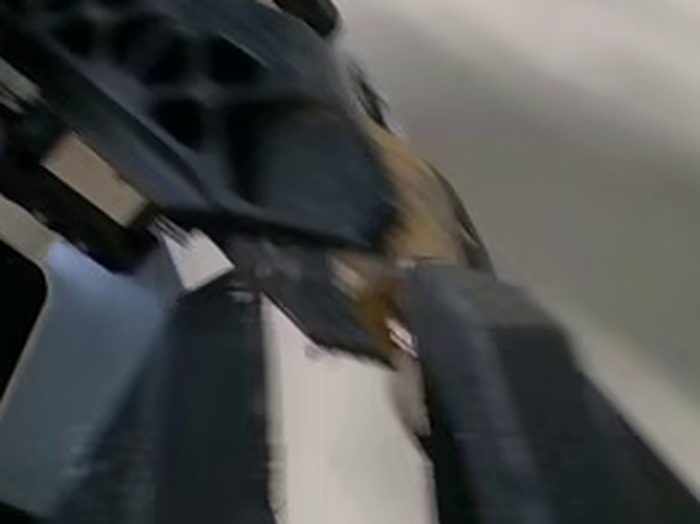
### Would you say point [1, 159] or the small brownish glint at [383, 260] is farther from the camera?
point [1, 159]

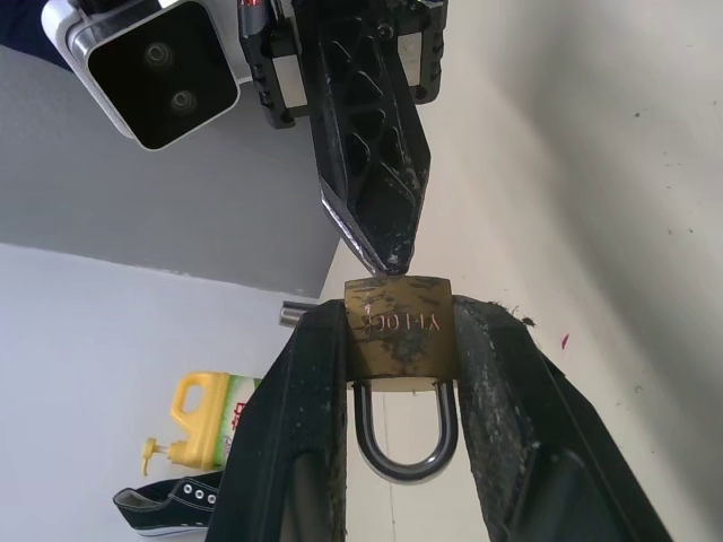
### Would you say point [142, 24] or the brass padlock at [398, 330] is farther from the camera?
point [142, 24]

